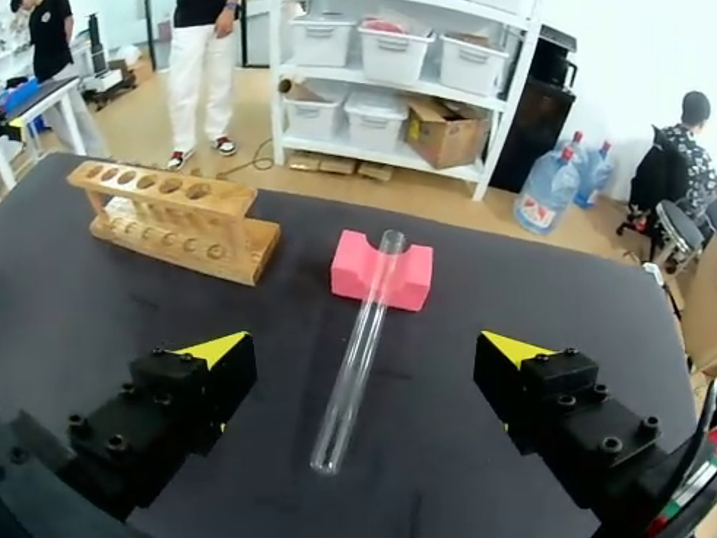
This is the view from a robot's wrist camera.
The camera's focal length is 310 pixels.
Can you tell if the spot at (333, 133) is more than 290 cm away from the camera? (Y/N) N.
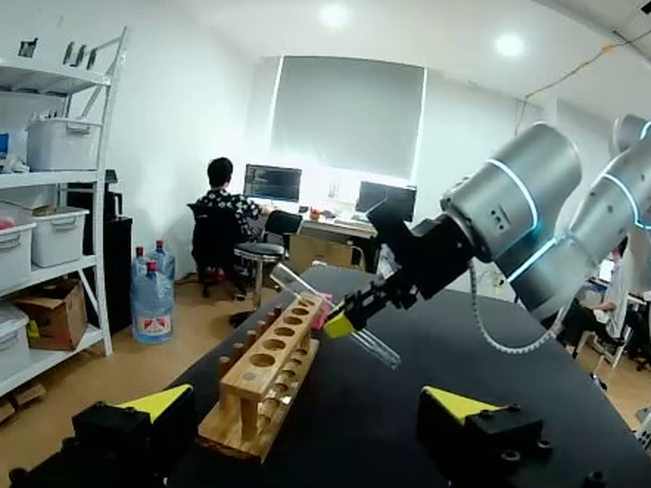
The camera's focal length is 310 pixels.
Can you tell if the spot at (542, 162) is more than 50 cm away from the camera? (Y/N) N.
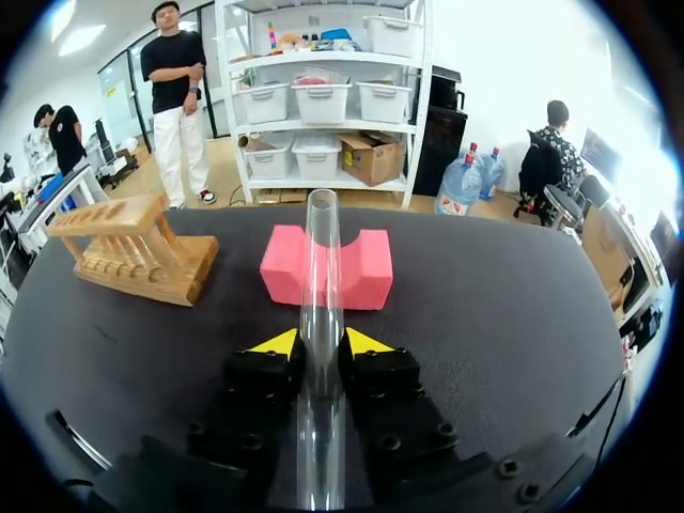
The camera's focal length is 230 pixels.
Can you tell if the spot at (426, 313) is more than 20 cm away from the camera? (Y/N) N.
